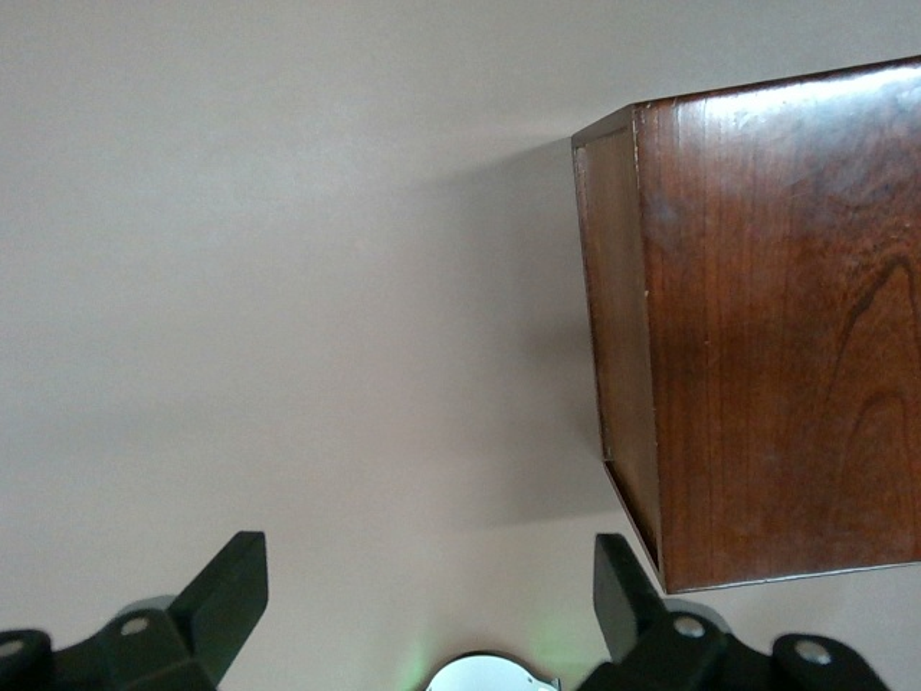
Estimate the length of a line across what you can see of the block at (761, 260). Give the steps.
True size ≈ 33.9 cm
Edges: (744, 86), (793, 575)
Size in the image = √((793 − 744)² + (575 − 86)²) = 491 px
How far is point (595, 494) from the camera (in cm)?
63.0
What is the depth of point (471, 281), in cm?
56.7
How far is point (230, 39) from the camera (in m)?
0.51
